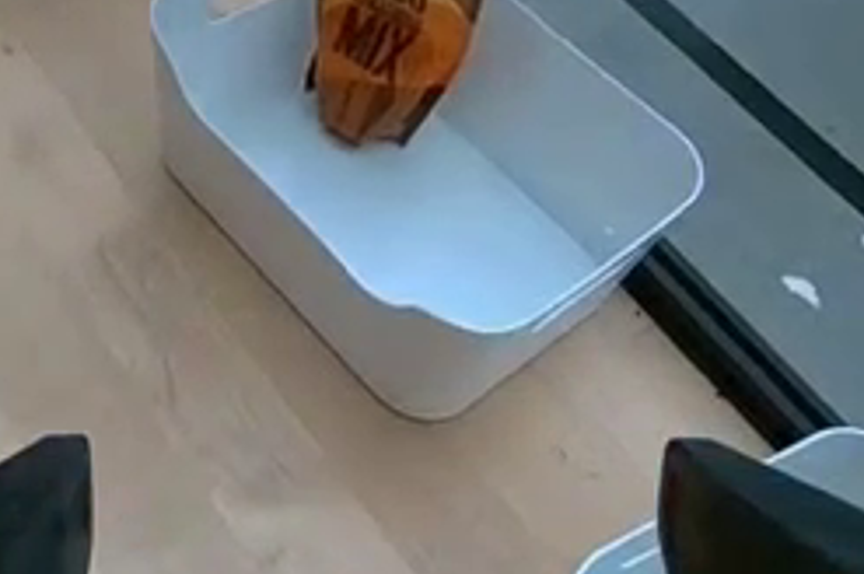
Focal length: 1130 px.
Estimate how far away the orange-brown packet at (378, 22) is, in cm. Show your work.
Physical size ~ 6.0 cm
Edges: (320, 14), (469, 36)
Apparent size = sqrt((469 - 320)**2 + (36 - 14)**2) = 151 px
Depth = focal length * physical size / apparent size = 1130 * 6.0 / 151 = 44.9 cm
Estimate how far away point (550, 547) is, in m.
0.413
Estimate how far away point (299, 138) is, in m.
0.508
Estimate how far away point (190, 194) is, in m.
0.480
